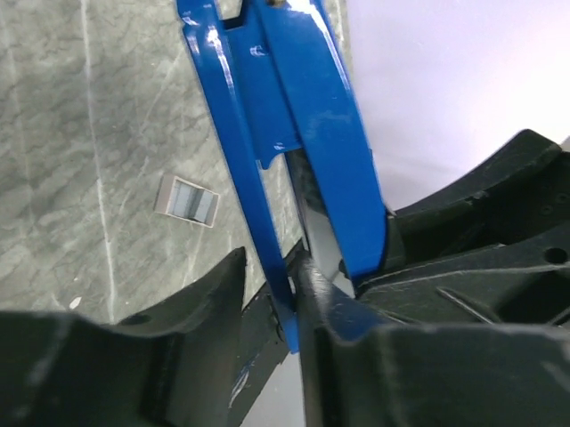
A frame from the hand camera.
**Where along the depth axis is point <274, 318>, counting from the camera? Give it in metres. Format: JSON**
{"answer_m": 0.424}

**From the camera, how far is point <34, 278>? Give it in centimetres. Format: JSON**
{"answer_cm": 19.8}

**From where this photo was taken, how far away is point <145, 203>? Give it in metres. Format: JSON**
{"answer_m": 0.257}

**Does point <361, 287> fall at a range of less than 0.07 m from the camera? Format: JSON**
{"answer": false}

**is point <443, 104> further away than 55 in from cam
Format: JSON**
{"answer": false}

